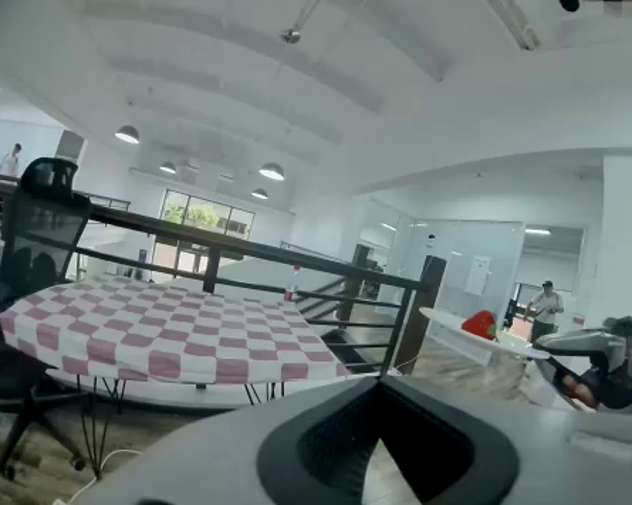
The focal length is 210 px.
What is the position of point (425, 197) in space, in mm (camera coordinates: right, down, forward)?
(2580, -1398, 4725)

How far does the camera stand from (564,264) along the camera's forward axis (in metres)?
2.809

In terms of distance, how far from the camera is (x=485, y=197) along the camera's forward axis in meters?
3.278

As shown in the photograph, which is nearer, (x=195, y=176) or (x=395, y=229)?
(x=395, y=229)

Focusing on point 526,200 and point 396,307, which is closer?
point 396,307

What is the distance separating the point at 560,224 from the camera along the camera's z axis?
192.8cm

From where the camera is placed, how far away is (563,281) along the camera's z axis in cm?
276.4

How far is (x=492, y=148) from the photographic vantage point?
1.411 m

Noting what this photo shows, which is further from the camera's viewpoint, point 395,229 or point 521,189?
point 395,229

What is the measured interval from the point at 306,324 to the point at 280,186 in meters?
5.822

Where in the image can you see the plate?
(516,342)

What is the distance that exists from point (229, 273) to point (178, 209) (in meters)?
4.812

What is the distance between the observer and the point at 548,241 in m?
3.172

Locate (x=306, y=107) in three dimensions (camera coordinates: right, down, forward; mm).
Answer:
(-299, -2732, 3792)

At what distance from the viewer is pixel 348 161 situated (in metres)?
4.125

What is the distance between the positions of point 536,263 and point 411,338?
15.019ft

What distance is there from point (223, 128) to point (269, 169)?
1794 millimetres

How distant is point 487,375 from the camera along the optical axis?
2.175m
